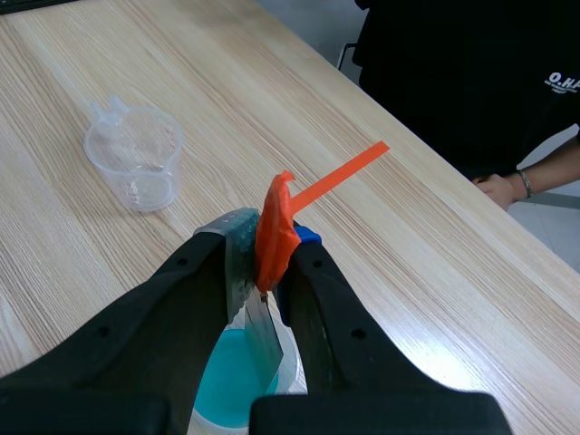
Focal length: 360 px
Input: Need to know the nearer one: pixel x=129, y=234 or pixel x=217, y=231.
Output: pixel x=217, y=231
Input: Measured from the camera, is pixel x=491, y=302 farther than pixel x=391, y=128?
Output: no
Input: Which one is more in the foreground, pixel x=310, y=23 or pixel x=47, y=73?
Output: pixel x=47, y=73
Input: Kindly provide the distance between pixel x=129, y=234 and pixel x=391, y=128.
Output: 40.4 cm
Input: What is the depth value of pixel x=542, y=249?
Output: 48.8 cm
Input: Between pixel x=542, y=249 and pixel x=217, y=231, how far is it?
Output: 53.4 cm
